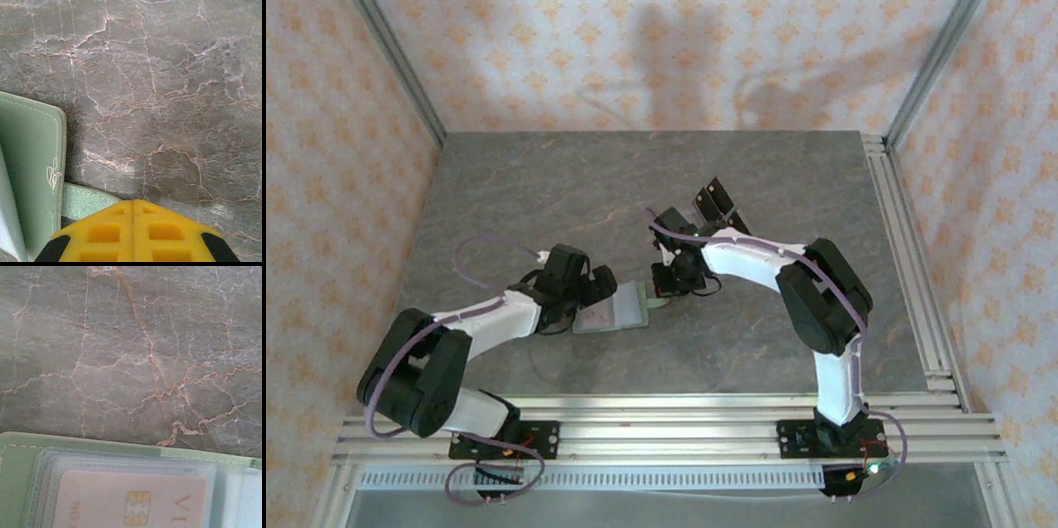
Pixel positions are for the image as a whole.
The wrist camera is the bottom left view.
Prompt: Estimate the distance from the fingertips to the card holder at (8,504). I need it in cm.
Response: Around 3.8 cm to the card holder at (8,504).

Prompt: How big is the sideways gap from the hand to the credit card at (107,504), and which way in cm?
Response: About 0.5 cm left, I think.

